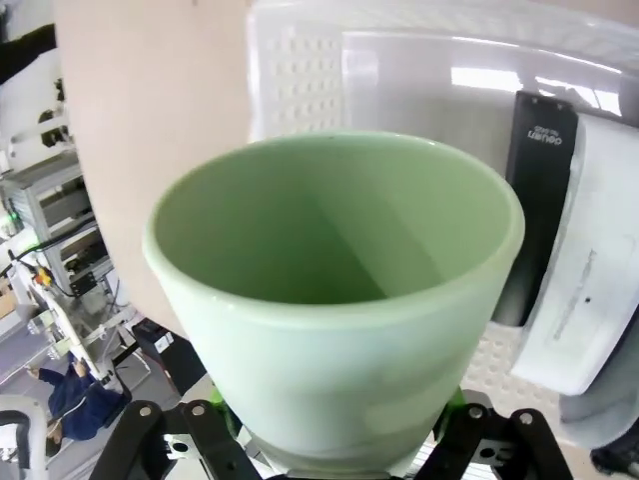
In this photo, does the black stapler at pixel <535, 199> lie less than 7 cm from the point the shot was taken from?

no

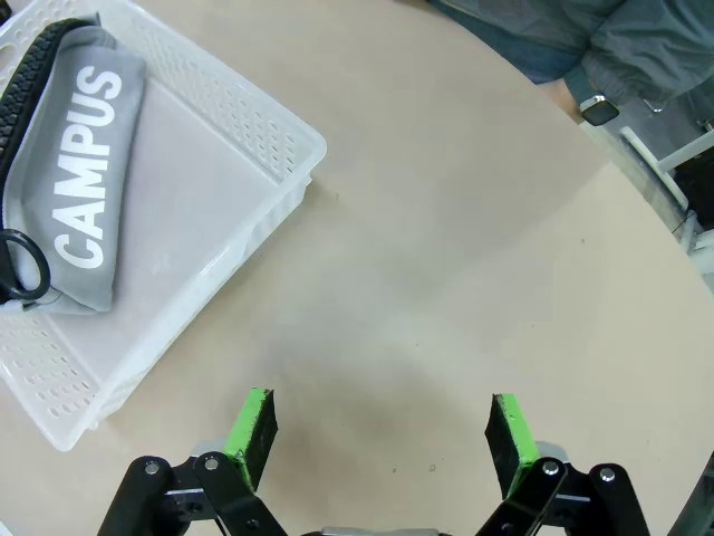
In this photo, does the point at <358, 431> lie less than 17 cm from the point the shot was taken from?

no

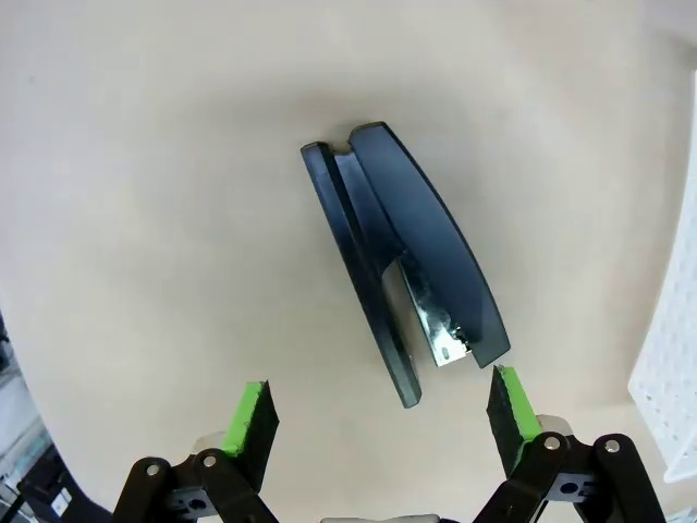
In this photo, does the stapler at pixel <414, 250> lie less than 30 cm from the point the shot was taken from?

yes

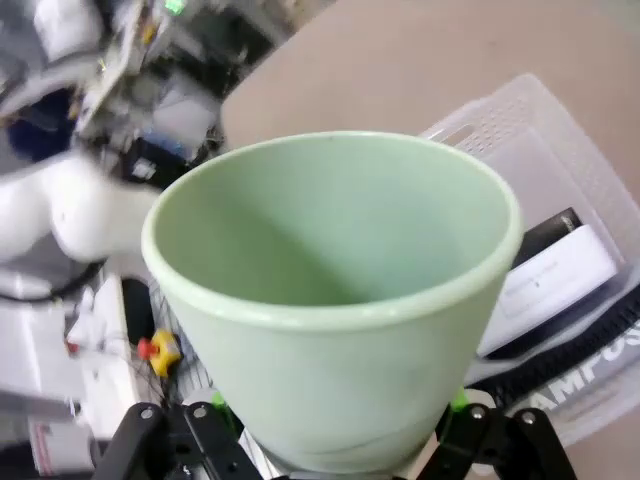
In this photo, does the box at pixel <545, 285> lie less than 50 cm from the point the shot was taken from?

yes

